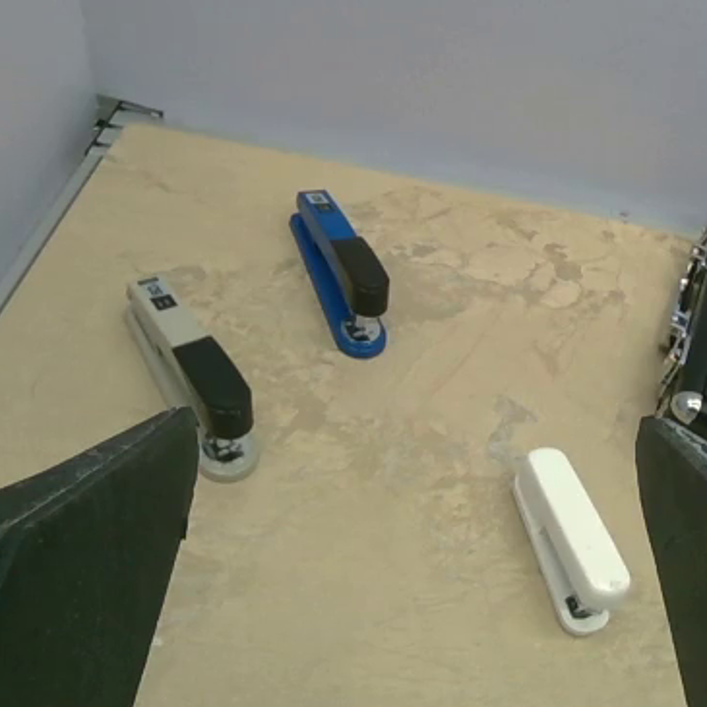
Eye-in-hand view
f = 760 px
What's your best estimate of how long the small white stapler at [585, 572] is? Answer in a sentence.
The longest side of the small white stapler at [585, 572] is approximately 0.107 m.
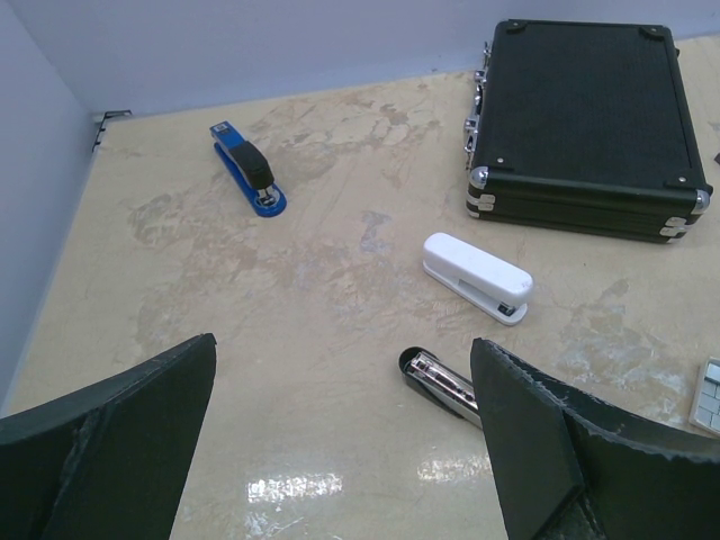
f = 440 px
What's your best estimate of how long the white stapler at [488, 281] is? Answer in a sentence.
The longest side of the white stapler at [488, 281] is approximately 0.102 m.
